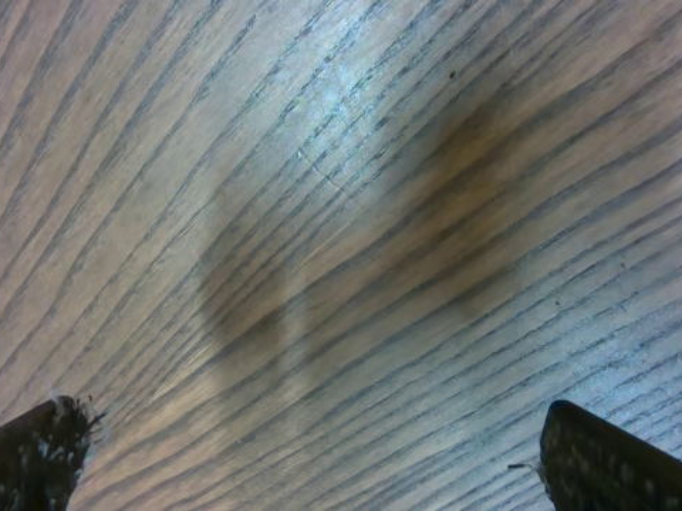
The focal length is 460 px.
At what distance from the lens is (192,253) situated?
0.452ft

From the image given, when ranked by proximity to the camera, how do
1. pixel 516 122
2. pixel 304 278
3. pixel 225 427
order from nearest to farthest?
pixel 516 122, pixel 304 278, pixel 225 427

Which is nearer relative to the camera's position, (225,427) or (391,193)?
(391,193)

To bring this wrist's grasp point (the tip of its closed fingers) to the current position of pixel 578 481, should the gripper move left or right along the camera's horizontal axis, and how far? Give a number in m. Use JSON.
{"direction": "right", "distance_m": 0.048}

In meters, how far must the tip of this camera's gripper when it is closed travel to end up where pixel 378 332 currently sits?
0.045

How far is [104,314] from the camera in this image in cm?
15.0

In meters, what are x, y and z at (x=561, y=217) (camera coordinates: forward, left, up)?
(0.118, -0.055, 0.009)

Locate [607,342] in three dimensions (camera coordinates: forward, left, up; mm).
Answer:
(125, -71, -23)

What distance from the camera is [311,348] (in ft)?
0.461

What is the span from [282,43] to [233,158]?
0.107ft

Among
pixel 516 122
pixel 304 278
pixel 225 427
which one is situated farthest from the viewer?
pixel 225 427

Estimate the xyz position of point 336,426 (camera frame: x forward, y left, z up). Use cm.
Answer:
(14.8, 0.2, -5.5)

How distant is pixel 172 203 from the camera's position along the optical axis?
0.134m

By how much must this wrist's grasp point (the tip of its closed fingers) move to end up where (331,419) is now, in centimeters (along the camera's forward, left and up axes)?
(5.2, -0.2, -1.8)

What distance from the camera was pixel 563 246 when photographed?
120 millimetres

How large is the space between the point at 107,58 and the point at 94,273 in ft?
0.217

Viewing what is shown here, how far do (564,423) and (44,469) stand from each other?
0.096 m

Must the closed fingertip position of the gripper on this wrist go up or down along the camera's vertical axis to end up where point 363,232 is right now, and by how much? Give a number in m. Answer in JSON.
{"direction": "up", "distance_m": 0.041}

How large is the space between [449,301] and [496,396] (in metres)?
0.032

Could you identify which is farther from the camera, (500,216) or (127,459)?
(127,459)

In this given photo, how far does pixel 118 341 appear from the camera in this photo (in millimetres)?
152

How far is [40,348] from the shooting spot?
159mm

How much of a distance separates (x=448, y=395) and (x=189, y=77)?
11.6 centimetres

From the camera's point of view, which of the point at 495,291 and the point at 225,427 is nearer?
the point at 495,291

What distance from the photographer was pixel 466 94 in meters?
0.113

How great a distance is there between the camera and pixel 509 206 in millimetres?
119

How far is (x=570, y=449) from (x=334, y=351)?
2.72 inches
